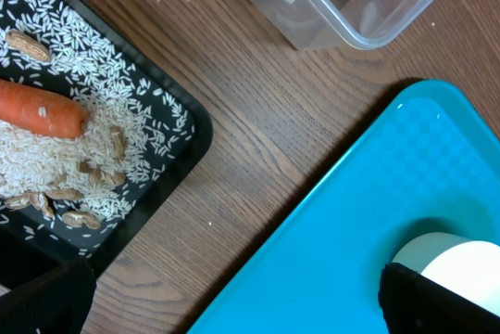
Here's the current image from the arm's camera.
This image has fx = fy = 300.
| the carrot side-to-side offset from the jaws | Left by 146 millimetres. |
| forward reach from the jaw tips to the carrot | 124 millimetres. |
